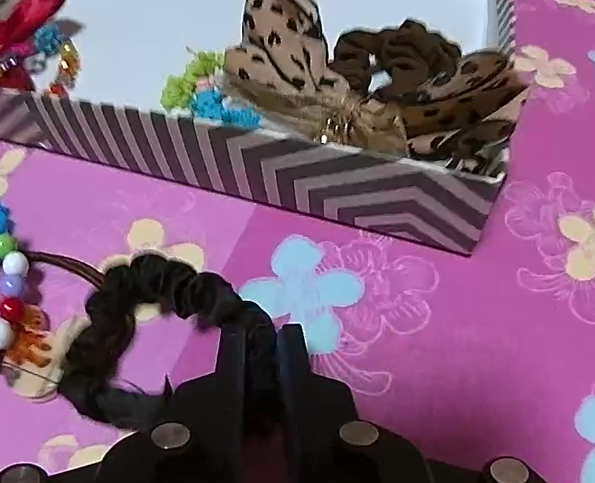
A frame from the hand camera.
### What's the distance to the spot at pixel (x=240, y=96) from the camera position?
200 millimetres

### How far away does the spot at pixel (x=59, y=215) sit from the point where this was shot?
178 millimetres

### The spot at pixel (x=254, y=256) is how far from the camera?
164 millimetres

